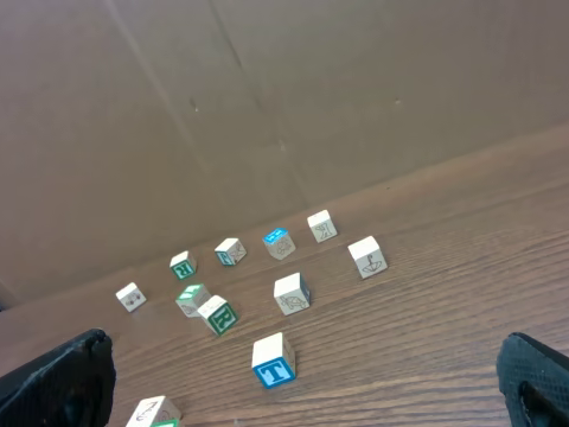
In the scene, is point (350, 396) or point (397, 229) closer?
point (350, 396)

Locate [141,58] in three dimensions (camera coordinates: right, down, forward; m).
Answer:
(-0.212, -0.232, 0.592)

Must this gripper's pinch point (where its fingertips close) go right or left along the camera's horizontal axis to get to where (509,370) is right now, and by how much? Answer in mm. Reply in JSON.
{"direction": "right", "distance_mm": 46}

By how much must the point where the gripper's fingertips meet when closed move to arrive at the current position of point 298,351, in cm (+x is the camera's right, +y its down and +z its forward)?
(0.6, 9.8, 27.4)

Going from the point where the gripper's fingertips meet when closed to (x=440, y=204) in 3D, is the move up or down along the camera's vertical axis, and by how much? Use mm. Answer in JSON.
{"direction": "up", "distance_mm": 46}

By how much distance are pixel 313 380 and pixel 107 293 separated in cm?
53.3

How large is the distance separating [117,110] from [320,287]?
44.9cm

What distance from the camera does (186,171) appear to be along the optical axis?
2.206 ft

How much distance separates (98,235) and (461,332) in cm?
70.9

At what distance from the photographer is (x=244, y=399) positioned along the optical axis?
348mm

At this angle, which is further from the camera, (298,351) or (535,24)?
(535,24)

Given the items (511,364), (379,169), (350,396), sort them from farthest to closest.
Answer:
(379,169) > (350,396) > (511,364)

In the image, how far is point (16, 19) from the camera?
60.5 centimetres

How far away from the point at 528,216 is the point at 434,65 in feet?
0.80

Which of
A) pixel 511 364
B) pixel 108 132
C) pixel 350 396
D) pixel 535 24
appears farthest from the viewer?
pixel 108 132

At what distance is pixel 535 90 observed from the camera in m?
0.49

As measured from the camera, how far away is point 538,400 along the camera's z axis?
7.6 cm

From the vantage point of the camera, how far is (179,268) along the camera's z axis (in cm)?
62.2

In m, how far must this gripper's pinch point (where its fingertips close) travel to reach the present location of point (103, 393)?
0.05

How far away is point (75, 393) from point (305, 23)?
53.0cm

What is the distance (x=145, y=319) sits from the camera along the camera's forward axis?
571 mm

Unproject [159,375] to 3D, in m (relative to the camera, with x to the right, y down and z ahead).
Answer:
(-0.137, 0.179, 0.437)

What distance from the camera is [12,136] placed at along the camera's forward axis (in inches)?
28.13

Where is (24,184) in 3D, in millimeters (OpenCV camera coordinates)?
(-491, -55, 765)

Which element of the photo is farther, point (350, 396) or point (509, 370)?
point (350, 396)

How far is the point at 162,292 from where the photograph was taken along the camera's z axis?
2.042ft

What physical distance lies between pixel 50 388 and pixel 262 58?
54.0 centimetres
